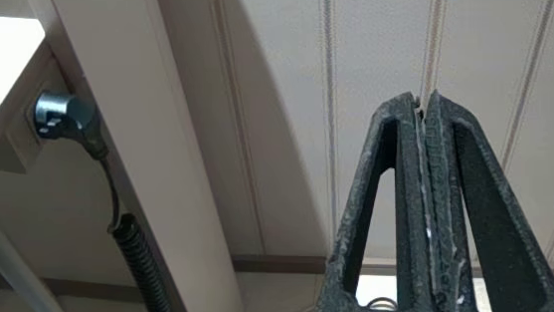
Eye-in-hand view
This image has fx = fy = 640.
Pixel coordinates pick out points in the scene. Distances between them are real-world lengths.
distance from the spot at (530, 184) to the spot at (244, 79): 16.4 inches.
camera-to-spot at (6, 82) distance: 17.7 inches.
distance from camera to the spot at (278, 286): 45.8 inches.
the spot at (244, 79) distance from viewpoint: 32.0 inches.
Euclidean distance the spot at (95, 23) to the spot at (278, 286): 29.0 inches.
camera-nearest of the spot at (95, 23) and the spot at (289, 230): The spot at (95, 23).
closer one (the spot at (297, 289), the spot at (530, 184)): The spot at (530, 184).
